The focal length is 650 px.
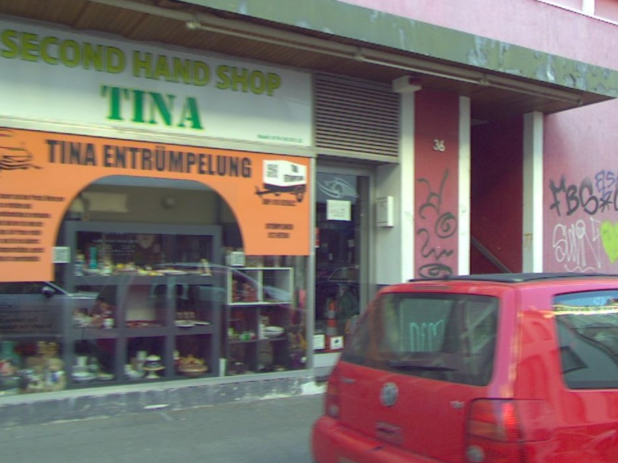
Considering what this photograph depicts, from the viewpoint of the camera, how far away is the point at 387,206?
7.23 m

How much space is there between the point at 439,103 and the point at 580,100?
2045mm

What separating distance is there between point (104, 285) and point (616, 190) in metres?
7.10

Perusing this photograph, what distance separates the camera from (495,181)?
8706 millimetres

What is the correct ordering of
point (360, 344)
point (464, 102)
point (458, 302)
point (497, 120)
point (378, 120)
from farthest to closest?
1. point (497, 120)
2. point (464, 102)
3. point (378, 120)
4. point (360, 344)
5. point (458, 302)

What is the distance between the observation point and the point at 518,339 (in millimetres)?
2836

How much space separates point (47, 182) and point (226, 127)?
1.70 metres

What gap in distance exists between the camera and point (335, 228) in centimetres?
812

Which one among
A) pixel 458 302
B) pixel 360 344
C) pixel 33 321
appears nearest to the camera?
pixel 458 302

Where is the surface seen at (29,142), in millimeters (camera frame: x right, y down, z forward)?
(-2268, -695, 5249)

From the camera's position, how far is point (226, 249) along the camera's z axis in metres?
6.45

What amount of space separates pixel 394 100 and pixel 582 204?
331 centimetres

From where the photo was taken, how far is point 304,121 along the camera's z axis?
259 inches

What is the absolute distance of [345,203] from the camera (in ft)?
26.3

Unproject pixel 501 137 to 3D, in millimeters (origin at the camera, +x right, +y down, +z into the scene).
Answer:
(2556, -1186, 8664)

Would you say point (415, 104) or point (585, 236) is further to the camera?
point (585, 236)

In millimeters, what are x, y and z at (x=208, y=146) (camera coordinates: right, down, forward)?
(-938, -755, 6057)

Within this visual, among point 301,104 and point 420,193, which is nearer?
point 301,104

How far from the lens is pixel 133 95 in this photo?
224 inches

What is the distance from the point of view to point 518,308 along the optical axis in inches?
115

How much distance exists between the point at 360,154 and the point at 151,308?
2.68 m

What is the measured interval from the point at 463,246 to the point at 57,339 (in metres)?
5.75

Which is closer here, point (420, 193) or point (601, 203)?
point (420, 193)
